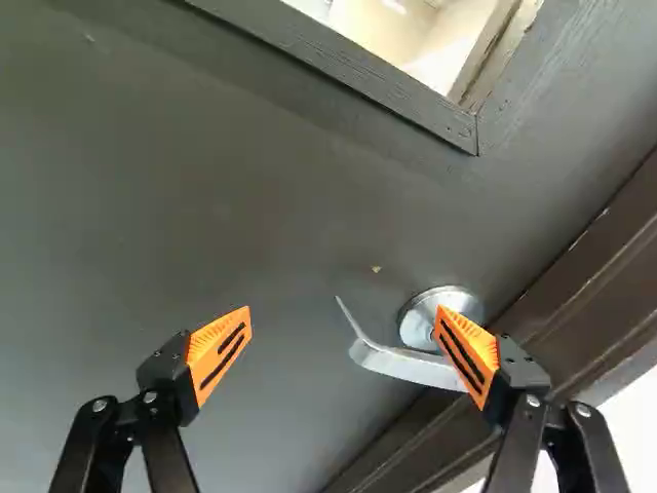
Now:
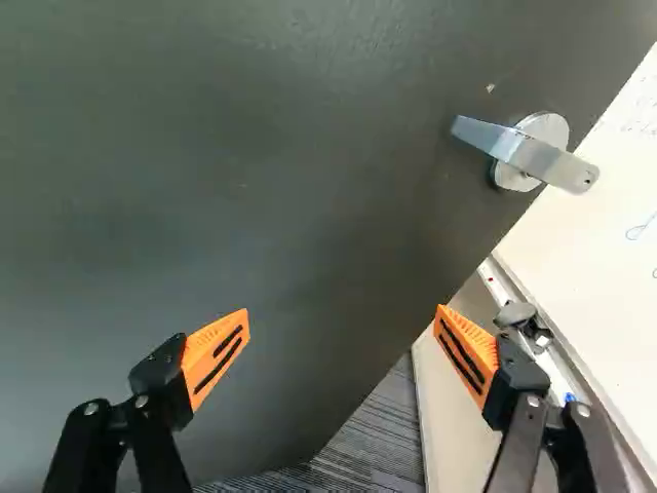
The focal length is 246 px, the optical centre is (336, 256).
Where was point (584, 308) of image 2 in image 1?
hidden
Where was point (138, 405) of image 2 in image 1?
on the gripper
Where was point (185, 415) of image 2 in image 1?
on the gripper
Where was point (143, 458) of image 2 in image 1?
on the gripper
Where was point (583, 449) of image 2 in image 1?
on the gripper
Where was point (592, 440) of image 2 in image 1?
on the gripper
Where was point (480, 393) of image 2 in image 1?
on the gripper
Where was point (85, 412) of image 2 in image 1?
on the gripper
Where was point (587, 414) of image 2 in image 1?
on the gripper
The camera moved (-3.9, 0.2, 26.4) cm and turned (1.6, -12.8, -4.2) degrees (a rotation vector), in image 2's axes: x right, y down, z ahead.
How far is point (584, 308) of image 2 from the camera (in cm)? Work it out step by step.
Same point in image 1: hidden, so can't triangulate
Estimated depth: about 55.0 cm
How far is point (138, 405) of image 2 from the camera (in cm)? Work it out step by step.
Same point in image 1: it moves with the camera, so can't triangulate
Estimated depth: about 10.0 cm
